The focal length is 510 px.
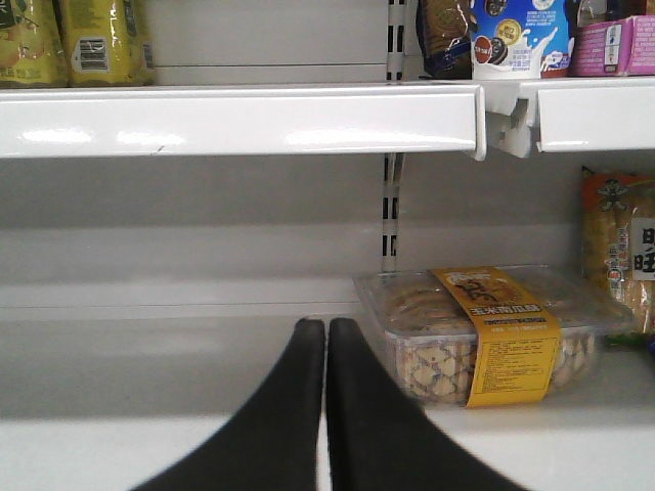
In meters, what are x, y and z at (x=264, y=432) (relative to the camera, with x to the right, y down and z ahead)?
(-0.009, 0.028, 0.071)

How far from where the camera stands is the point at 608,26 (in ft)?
1.079

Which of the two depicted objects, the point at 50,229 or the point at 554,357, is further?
the point at 50,229

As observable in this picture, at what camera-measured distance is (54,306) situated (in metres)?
0.668

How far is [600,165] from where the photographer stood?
610mm

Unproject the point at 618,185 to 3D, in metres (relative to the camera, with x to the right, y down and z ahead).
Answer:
(0.330, -0.051, 0.579)

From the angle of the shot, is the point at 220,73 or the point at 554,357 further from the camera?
the point at 220,73

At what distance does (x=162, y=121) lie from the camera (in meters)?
0.251

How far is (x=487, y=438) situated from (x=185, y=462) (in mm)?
434

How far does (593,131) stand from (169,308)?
1.858 feet

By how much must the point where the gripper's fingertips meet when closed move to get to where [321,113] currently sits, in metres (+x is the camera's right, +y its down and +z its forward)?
(-0.003, -0.088, 0.130)

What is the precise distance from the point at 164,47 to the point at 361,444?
1.922ft

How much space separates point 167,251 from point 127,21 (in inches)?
11.20

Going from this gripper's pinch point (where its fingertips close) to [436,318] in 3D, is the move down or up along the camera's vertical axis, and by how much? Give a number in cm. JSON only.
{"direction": "down", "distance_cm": 5.1}

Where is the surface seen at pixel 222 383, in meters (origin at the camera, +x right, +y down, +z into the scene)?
(-0.110, 0.160, 0.529)

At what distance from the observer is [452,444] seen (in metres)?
0.070

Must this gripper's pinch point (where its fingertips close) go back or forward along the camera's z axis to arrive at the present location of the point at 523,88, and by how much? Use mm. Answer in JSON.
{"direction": "forward", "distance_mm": 117}

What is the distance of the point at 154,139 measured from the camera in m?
0.251

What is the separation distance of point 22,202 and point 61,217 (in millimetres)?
51

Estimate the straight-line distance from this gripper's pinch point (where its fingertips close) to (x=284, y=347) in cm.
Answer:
48.8

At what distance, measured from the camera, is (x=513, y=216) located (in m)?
0.631

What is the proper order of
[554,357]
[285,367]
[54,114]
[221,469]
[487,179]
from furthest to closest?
1. [487,179]
2. [554,357]
3. [54,114]
4. [285,367]
5. [221,469]

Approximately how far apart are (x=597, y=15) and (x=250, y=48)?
1.182 feet

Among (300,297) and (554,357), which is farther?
(300,297)

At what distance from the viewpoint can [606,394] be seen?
1.627 feet

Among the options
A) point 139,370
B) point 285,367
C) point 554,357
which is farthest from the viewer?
point 139,370

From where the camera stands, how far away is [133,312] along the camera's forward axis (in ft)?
2.192
